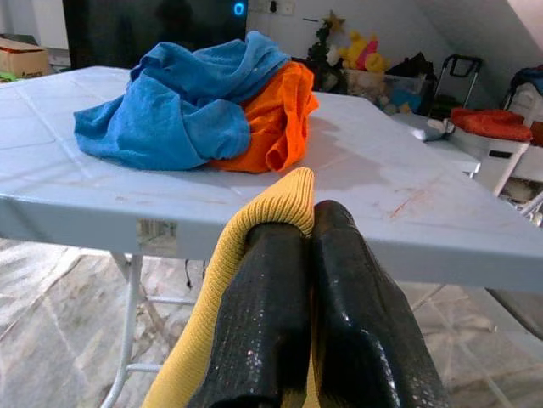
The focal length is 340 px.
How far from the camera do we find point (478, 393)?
1027 millimetres

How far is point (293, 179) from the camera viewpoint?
0.319 feet

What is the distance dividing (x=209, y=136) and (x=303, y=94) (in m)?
0.123

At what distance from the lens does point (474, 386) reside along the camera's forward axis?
1048 millimetres

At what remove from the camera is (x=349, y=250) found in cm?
6.9

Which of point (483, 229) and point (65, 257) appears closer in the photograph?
point (483, 229)

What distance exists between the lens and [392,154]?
49.6 cm

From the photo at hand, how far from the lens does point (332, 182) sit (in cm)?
35.8

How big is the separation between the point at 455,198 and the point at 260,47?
0.265 metres

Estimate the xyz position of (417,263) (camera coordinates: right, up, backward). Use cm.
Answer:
(12.1, -5.1, -28.5)

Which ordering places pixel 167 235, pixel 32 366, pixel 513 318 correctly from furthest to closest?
pixel 32 366 → pixel 513 318 → pixel 167 235

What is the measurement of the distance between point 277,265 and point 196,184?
0.256 m

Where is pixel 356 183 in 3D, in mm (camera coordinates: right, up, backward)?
(91, 19, -367)

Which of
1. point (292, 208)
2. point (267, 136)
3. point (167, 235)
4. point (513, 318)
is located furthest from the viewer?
point (513, 318)

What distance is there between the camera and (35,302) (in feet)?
3.710

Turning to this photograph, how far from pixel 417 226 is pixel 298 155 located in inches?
5.66

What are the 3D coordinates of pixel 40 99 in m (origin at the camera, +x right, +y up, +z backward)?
(-0.355, 0.156, -0.529)

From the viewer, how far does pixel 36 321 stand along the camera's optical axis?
106.3 centimetres

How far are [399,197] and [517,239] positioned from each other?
0.349 feet

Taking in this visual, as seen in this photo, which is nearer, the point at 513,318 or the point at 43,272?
the point at 513,318

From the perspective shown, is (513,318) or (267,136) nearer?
(267,136)

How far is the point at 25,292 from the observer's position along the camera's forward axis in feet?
3.815

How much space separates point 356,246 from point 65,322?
49.37 inches
